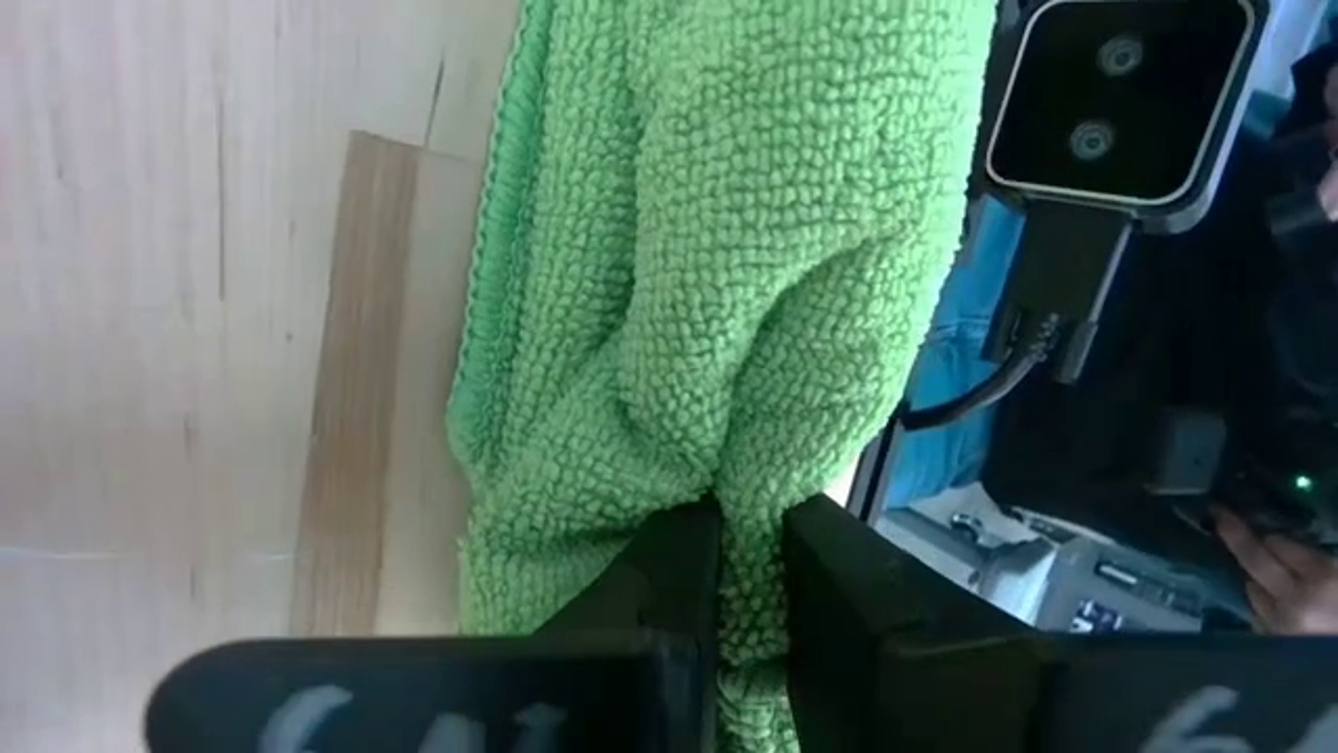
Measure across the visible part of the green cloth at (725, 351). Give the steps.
Real size: about 5.7 cm
Endpoints: (469, 310), (904, 381)
Size in the image = sqrt((904 - 469)^2 + (381 - 310)^2) = 441 px
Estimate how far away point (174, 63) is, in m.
0.061
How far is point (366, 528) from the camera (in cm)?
8.9
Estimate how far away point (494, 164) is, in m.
0.085
